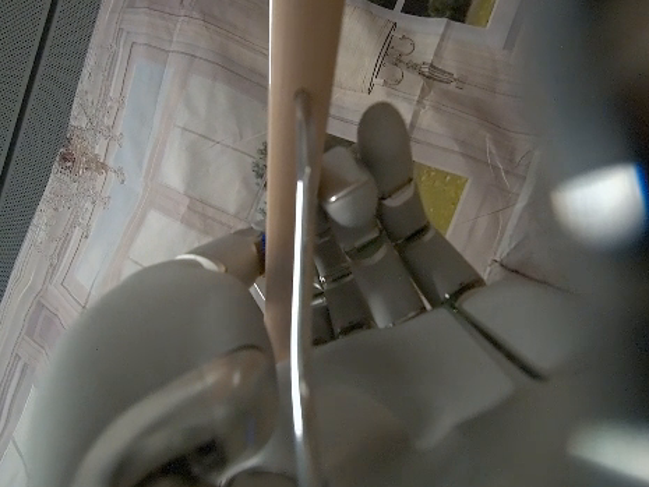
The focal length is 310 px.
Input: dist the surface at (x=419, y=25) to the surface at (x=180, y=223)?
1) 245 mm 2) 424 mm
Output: 2
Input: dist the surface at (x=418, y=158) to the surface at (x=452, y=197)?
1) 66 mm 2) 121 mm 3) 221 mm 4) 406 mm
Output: 1
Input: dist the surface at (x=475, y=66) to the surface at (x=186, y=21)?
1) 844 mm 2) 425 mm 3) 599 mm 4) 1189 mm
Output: 2
